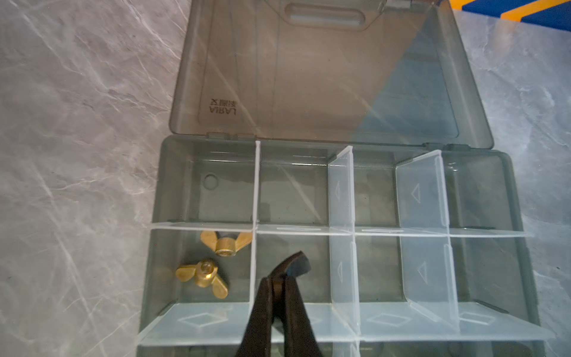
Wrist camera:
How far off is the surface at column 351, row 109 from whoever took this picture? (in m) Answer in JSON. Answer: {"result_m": 0.225}
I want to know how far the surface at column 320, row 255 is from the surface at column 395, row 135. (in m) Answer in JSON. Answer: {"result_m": 0.148}
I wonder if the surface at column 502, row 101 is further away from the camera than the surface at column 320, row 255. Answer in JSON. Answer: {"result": true}
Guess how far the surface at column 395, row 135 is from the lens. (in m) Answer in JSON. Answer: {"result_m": 0.223}
